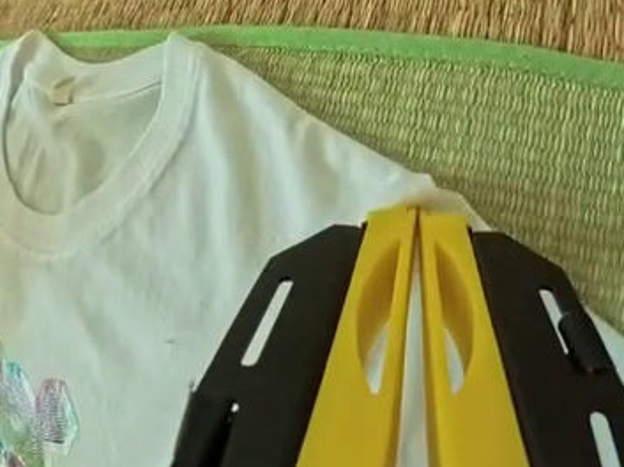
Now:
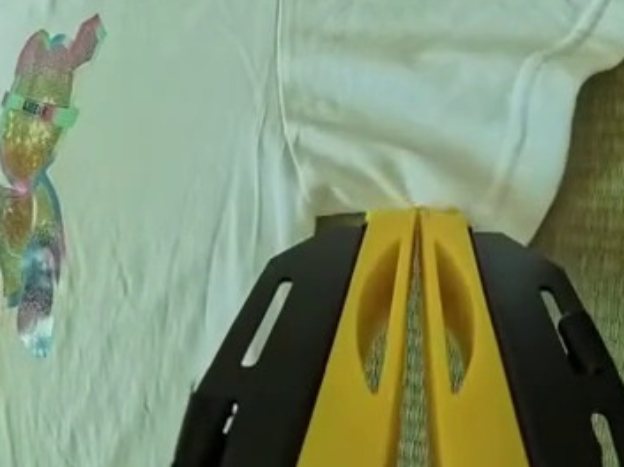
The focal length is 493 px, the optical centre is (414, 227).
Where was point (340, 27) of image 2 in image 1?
out of view
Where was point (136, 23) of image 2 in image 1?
[117, 456]
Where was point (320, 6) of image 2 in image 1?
out of view
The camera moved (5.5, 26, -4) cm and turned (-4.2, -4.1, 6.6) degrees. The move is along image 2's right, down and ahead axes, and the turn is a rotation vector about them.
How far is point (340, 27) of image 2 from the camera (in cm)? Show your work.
Match in image 1: out of view, so can't triangulate
Depth by eye ≈ 23.4 cm
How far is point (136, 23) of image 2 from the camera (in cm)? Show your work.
Match in image 1: (117, 456)
Lens distortion: too large to triangulate
Depth by eye ≈ 28.5 cm
